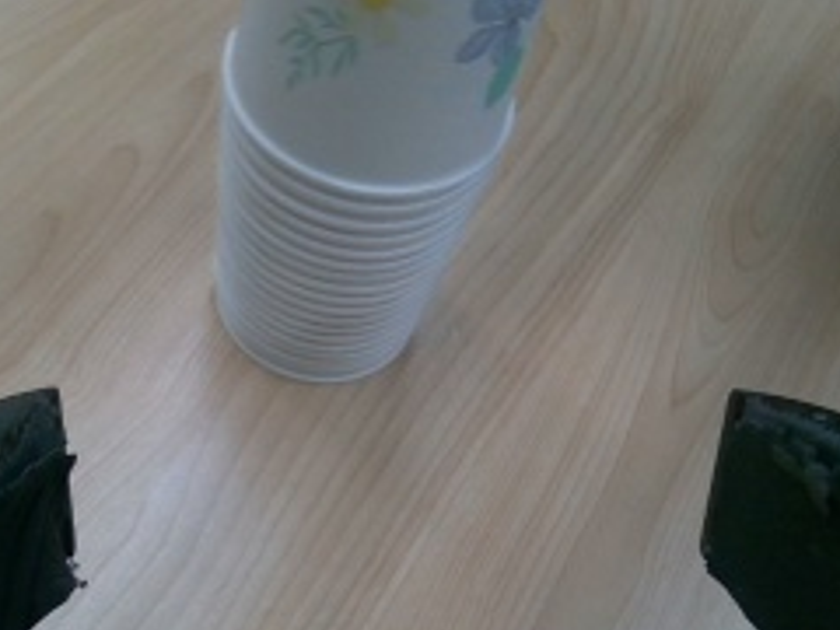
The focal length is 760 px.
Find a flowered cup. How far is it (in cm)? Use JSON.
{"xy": [376, 75], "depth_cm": 15.0}
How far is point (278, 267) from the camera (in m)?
0.21
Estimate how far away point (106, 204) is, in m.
0.28
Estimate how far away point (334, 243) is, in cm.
19.1
